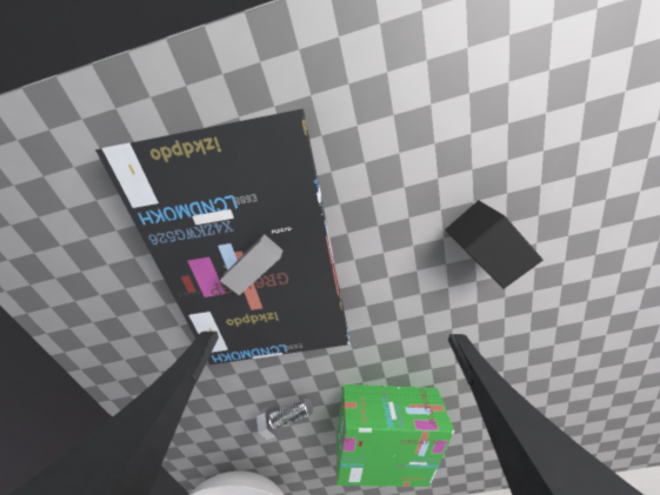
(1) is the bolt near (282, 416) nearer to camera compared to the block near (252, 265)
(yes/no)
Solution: No.
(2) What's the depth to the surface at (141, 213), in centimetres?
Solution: 22.6 centimetres.
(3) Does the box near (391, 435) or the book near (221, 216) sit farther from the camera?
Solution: The box.
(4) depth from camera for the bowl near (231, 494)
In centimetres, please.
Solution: 45.1 centimetres.
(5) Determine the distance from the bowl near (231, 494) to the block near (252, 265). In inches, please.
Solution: 18.0 inches.
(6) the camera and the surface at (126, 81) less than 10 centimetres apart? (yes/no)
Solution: No.
